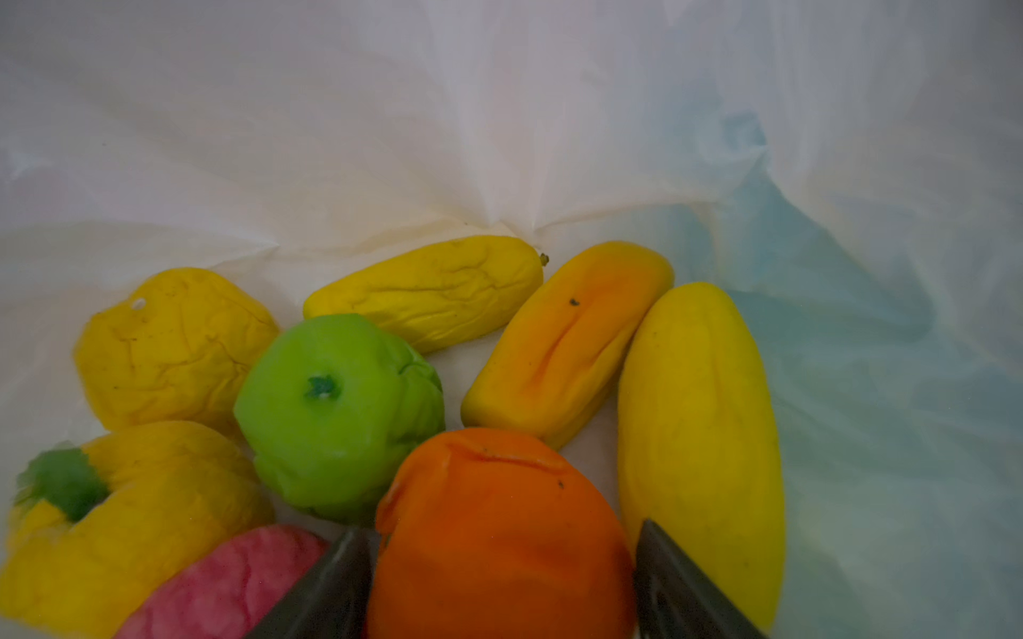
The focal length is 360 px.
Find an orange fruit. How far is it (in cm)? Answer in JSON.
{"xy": [487, 485], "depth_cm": 8.3}
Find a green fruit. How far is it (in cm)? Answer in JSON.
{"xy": [338, 409], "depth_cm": 10.9}
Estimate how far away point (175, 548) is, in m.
0.101
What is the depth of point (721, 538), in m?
0.102
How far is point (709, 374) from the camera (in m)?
0.122
